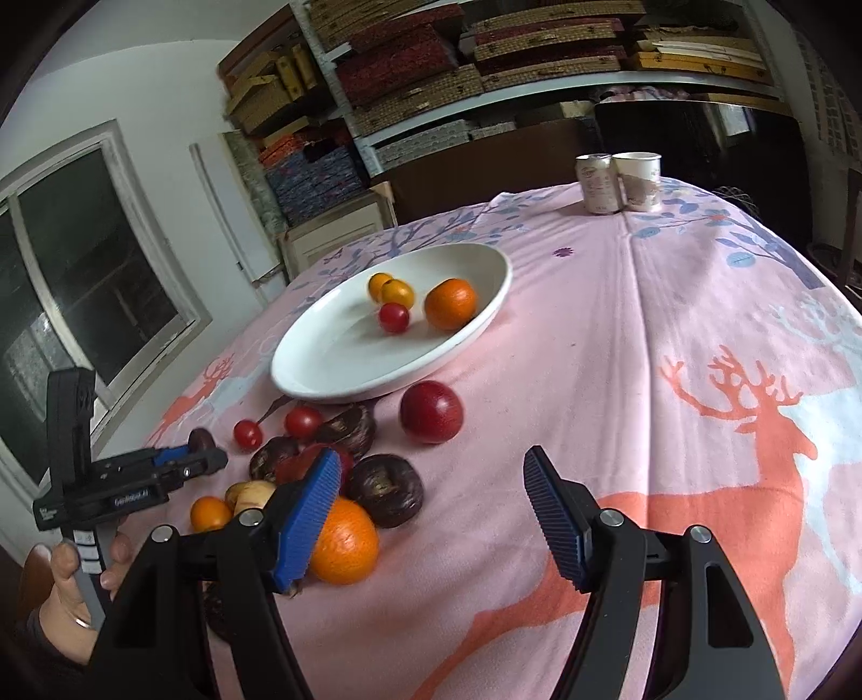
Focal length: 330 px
Question: I need to know whether the red plum at (431,412) is narrow enough for fingers that open to 10 centimetres. Is it? (yes/no)
Answer: yes

Question: in this photo, which way does the dark fruit at (386,488) have to slide to end up at the paper cup at (641,181): right or left?
Answer: right

Question: Consider the red plum at (431,412). Is the can at (596,183) to its right or its left in the image?
Answer: right

Question: From the viewpoint of the camera, is the plate at (480,323) to the right or left of the paper cup at (641,181)?
Answer: left

Question: With respect to the camera, is the paper cup at (641,181) moved farther or closer when it's brought to the dark fruit at (386,488)?
Answer: closer

